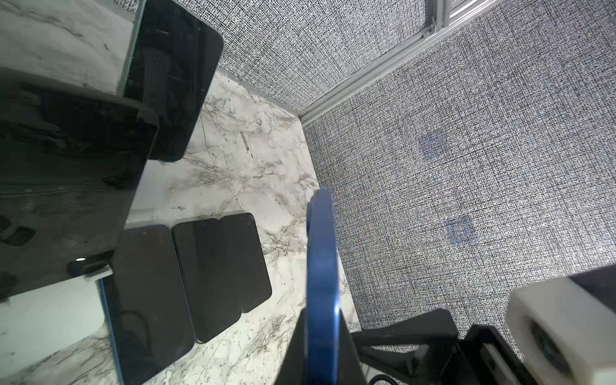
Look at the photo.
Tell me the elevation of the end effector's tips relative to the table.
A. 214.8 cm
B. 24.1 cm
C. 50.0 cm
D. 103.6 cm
B
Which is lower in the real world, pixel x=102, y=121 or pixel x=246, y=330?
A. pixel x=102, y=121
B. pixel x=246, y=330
B
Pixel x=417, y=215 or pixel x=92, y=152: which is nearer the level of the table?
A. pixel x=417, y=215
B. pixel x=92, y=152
B
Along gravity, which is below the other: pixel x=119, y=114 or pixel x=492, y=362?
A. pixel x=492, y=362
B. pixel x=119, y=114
B
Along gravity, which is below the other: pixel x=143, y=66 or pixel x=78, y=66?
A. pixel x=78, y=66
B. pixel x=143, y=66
A
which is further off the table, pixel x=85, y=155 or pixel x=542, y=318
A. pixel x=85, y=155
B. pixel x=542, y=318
B
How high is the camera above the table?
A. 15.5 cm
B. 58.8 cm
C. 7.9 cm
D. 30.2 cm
D
